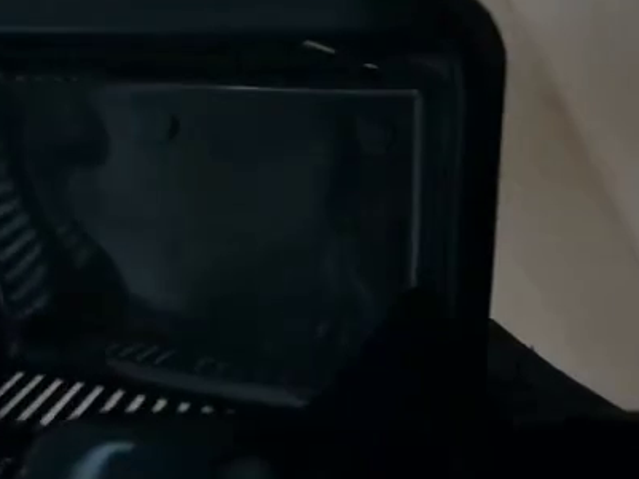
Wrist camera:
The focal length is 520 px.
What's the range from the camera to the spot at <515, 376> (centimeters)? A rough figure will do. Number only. 7
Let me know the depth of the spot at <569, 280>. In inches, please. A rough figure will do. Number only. 8
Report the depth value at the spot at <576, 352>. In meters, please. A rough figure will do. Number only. 0.22
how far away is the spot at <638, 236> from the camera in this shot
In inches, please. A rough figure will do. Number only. 7
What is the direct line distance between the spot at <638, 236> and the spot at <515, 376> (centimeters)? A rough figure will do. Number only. 16
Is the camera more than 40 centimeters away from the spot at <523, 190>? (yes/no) no
